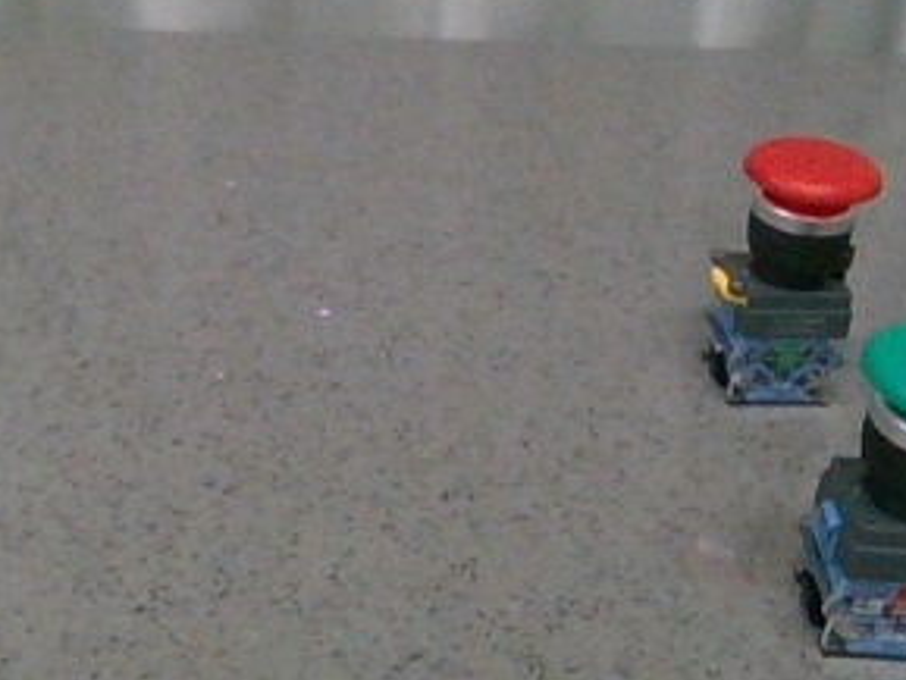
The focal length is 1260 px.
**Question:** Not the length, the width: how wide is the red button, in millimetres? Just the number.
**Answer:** 36

